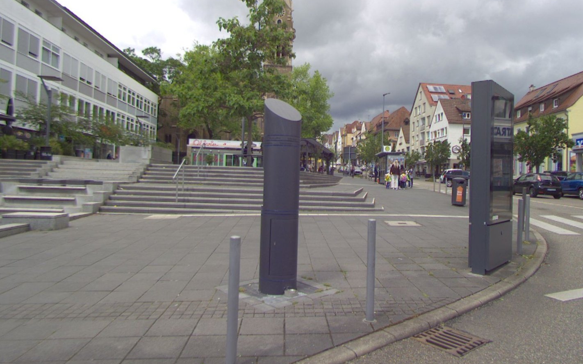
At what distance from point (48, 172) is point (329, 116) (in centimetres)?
5925

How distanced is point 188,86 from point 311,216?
10724 mm

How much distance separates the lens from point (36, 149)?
26.9 metres

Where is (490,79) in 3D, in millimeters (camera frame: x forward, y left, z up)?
(5413, -2726, 1355)

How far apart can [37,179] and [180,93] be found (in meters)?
6.52

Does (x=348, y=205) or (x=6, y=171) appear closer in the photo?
(x=348, y=205)

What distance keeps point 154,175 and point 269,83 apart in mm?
7284

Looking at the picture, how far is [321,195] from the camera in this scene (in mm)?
13715

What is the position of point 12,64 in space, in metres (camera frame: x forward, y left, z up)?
(29.70, 19.93, 8.13)

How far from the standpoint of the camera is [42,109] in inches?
1121

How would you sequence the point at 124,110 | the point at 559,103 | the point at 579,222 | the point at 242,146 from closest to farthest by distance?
the point at 579,222 < the point at 559,103 < the point at 124,110 < the point at 242,146

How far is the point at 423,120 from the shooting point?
77.4 meters

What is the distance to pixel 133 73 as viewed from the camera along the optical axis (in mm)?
56304

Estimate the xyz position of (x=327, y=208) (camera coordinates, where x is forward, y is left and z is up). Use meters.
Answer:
(12.93, -1.15, -0.80)

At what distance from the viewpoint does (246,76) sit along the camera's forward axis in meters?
16.8

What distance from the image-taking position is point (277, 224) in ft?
32.7

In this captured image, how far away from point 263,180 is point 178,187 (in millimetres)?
3481

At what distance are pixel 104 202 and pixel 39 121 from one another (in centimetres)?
1975

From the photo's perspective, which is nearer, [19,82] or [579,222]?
[579,222]

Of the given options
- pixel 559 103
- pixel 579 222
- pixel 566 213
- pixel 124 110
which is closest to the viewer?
pixel 579 222

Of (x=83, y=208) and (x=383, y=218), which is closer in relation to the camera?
(x=383, y=218)

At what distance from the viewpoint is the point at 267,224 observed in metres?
9.97

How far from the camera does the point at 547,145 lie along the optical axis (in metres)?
27.9
